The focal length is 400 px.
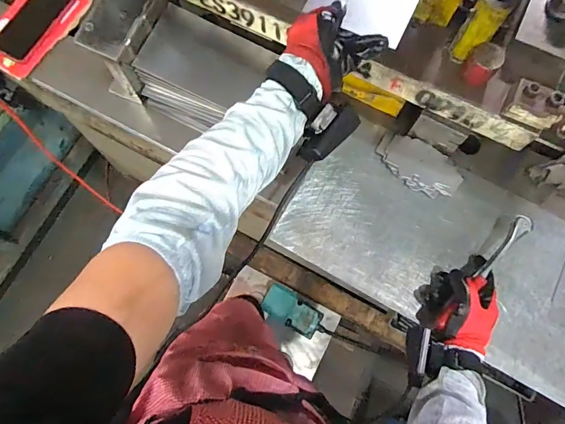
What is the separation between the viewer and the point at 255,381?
1.599 feet

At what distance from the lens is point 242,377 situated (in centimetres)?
48.1

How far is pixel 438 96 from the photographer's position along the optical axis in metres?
0.553

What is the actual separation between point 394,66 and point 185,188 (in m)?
0.371

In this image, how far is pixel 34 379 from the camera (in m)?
0.219

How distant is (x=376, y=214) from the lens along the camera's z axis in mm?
631

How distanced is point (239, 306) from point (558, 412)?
137.2 centimetres

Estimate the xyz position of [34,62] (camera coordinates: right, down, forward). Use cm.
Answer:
(-44.1, -26.5, 70.5)

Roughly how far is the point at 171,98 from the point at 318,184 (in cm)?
28.2

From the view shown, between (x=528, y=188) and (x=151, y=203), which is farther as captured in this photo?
(x=528, y=188)

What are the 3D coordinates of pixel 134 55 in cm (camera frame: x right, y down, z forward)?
(-22.0, -23.3, 59.2)

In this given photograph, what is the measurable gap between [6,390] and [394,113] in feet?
2.038

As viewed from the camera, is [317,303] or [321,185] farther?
[317,303]

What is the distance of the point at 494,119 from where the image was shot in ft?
1.784

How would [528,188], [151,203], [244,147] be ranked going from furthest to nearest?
[528,188] → [244,147] → [151,203]

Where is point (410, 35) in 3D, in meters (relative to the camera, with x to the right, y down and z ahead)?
(0.181, -0.250, 0.563)

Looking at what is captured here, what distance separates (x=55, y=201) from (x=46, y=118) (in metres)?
0.359

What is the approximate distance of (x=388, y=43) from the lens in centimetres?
46.1

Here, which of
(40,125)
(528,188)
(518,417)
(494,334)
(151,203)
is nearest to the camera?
(151,203)

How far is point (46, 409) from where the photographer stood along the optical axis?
8.89 inches

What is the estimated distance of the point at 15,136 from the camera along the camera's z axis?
1.240 metres
